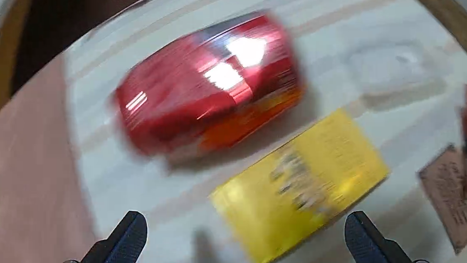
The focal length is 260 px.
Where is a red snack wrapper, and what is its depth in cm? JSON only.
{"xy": [202, 93], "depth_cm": 14.9}
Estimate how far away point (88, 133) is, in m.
0.20
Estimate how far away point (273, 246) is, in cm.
15.2
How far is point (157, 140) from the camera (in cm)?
15.6
